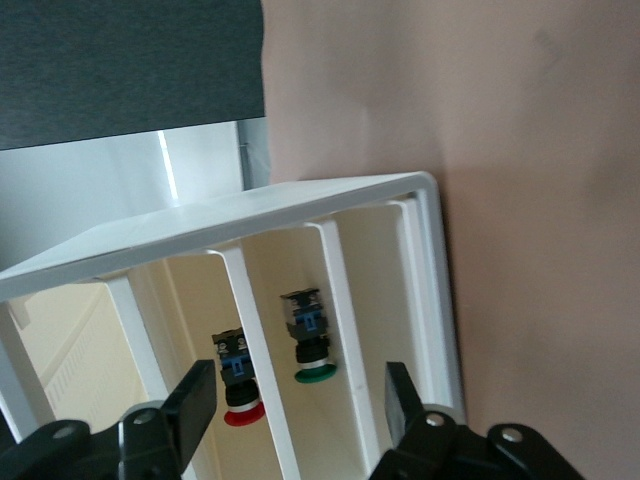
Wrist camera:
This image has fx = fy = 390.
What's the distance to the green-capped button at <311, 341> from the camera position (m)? ~0.338 m
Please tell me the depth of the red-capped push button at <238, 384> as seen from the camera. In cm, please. ~34.2 cm
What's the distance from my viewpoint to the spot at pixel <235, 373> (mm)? ~334 mm
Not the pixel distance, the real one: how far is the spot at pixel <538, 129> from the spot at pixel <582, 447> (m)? ~0.187 m
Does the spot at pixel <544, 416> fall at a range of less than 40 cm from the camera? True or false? True
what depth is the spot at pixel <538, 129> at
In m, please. ~0.207 m
